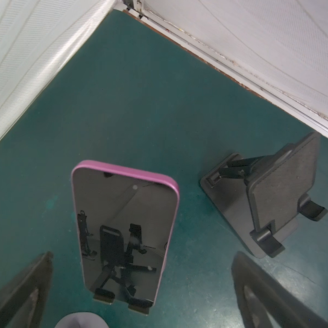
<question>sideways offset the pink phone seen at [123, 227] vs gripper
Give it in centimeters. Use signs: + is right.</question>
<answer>-1.2</answer>
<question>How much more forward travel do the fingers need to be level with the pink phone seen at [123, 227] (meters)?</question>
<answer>0.035</answer>
